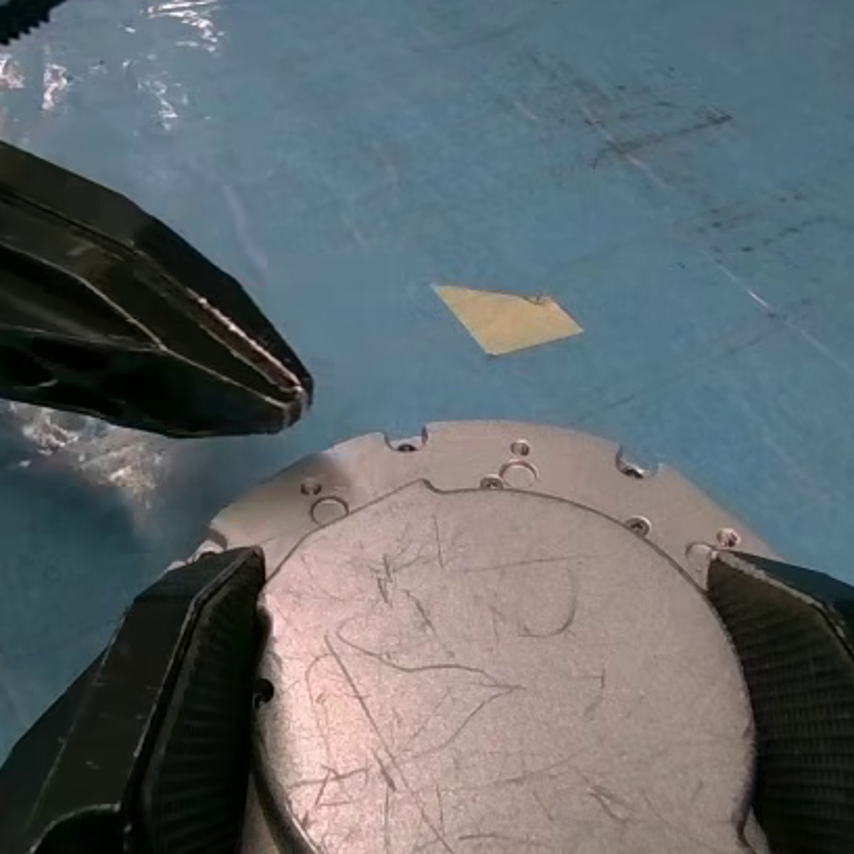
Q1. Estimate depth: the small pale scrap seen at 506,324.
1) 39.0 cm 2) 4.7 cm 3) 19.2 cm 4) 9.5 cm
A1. 3

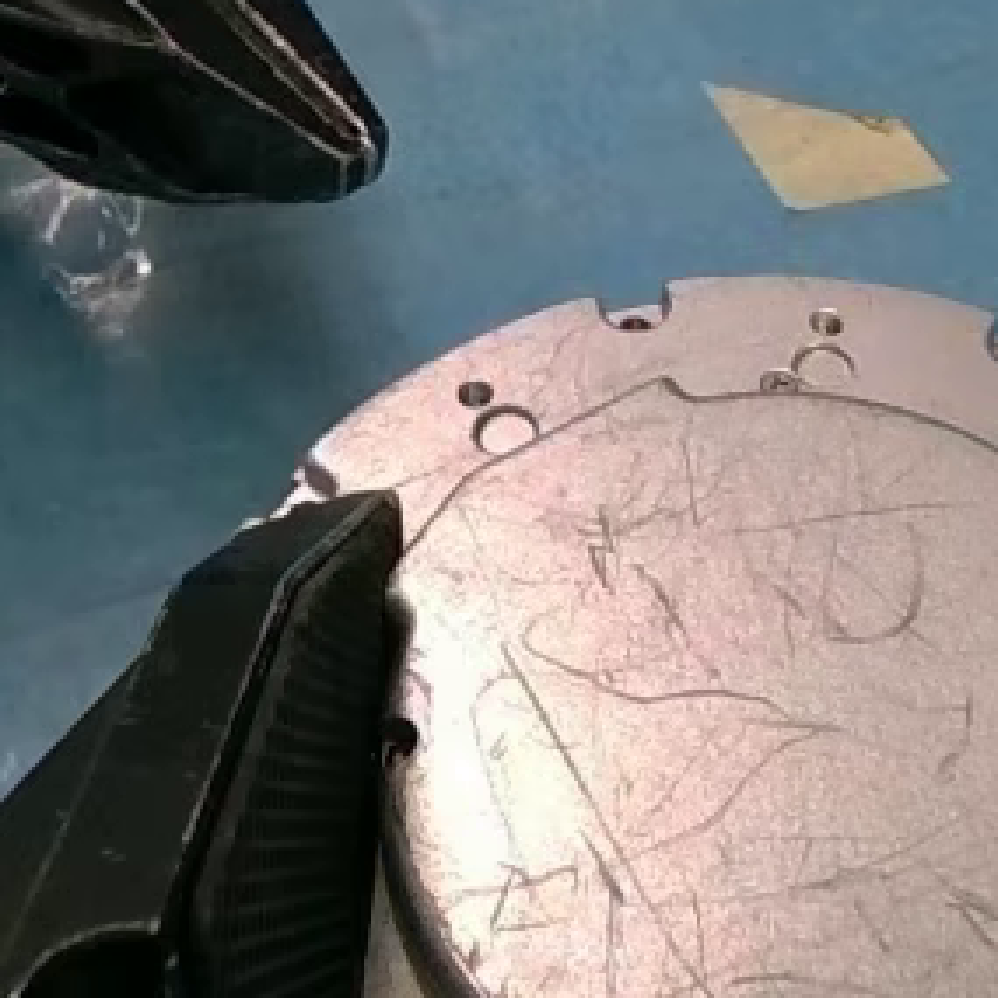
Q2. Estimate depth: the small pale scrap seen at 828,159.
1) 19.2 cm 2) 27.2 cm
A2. 1

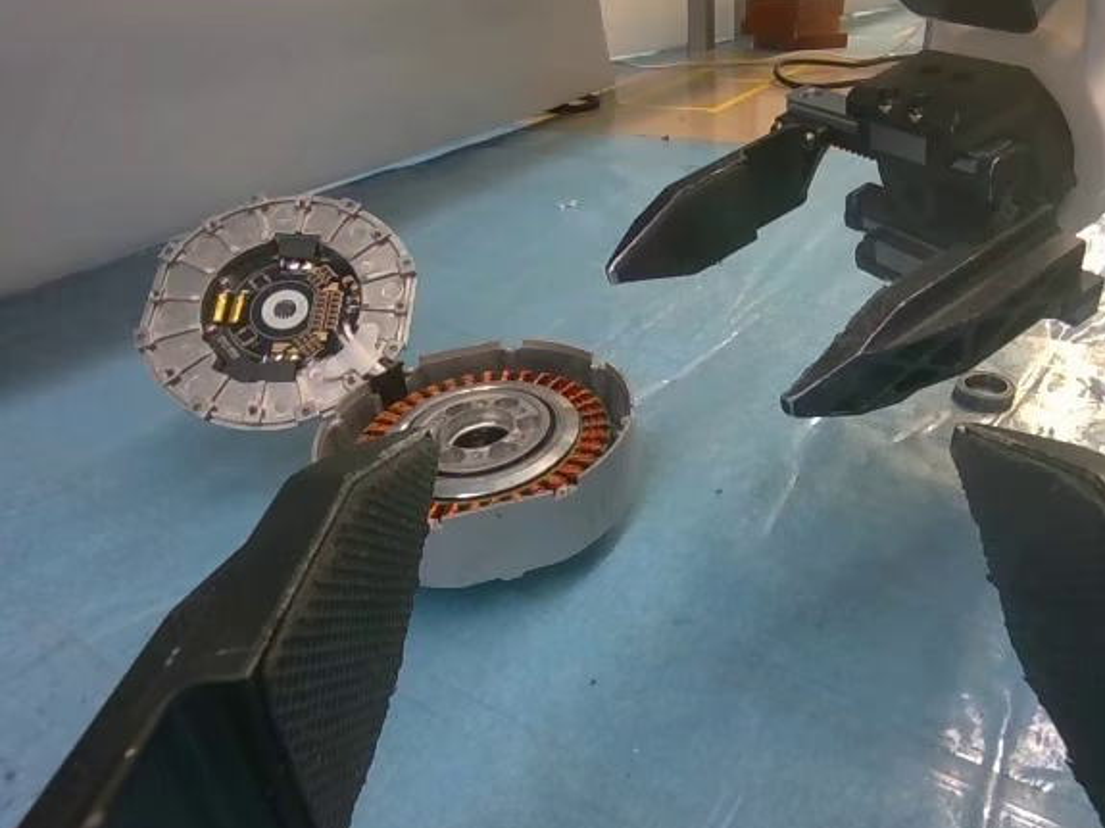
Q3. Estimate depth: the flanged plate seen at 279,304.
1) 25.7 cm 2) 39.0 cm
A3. 1

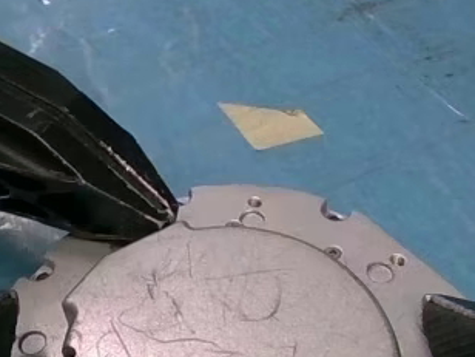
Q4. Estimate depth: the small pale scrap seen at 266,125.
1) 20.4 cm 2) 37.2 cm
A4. 1

